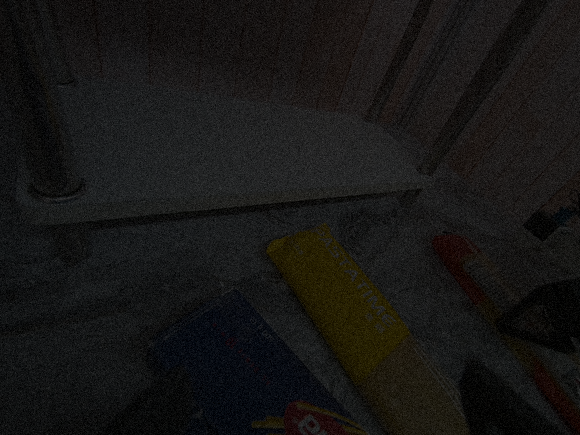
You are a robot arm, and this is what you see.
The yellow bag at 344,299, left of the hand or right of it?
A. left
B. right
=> B
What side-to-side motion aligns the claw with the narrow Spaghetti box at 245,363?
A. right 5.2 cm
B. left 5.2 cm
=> B
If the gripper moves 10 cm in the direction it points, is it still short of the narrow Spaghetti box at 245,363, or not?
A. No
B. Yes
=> A
